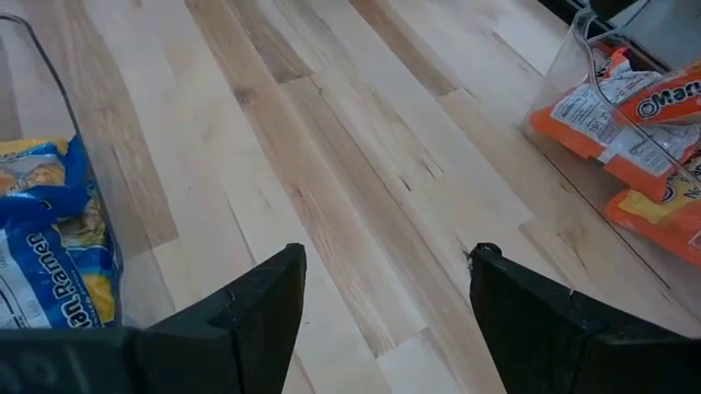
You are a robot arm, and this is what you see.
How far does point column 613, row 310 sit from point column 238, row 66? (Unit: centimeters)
Approximately 38.0 cm.
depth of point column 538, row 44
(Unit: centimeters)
I'd say 41.2 cm.
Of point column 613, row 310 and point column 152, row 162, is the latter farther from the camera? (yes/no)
yes
